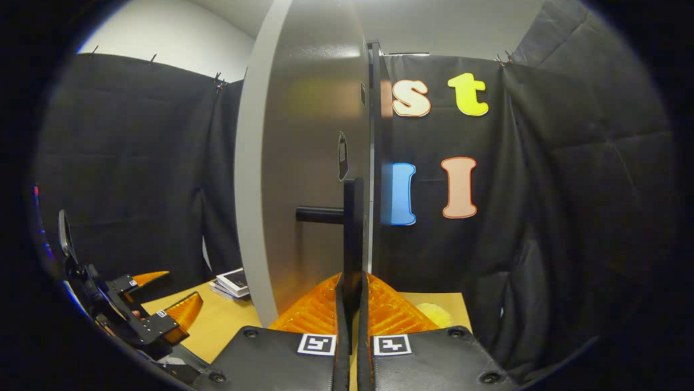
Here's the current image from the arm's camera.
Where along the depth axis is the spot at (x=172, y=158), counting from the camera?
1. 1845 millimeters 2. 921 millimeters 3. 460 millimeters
2
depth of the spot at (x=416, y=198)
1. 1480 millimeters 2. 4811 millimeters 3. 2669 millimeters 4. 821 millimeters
4
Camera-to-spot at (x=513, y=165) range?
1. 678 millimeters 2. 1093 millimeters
1
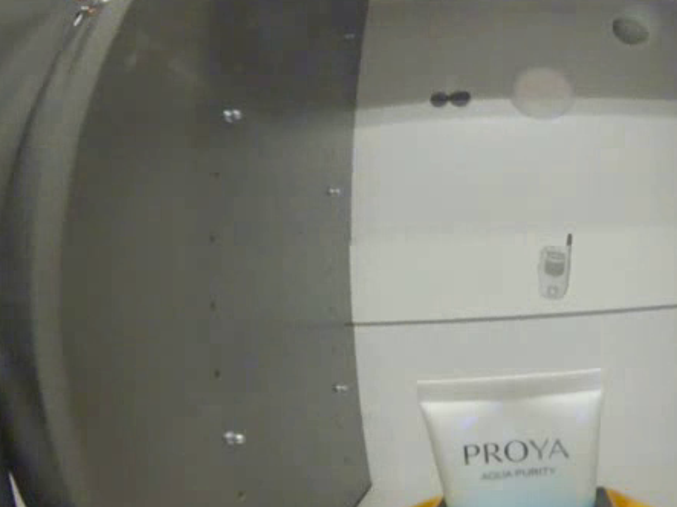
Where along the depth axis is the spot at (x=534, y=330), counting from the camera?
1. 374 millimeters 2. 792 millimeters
1
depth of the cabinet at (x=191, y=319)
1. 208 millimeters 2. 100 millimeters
1
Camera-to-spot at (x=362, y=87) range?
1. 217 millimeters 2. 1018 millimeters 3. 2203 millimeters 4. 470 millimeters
4
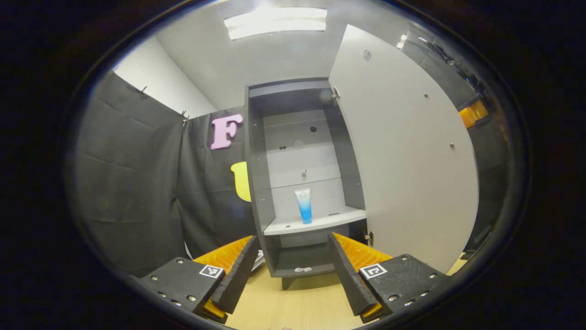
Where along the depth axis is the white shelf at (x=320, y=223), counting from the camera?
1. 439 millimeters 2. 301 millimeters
1
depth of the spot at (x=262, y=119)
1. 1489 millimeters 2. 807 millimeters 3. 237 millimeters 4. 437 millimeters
2
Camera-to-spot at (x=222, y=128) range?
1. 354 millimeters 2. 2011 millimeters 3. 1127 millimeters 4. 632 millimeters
3
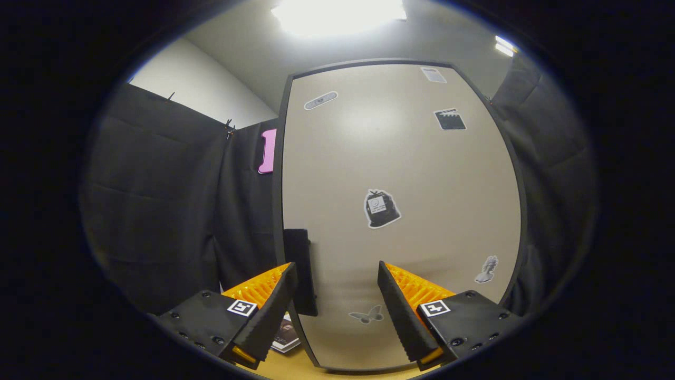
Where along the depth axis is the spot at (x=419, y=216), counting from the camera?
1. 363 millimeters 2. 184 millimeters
2
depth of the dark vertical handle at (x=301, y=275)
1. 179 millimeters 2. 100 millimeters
1
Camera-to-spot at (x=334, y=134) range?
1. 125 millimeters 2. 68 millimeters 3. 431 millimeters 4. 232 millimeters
4
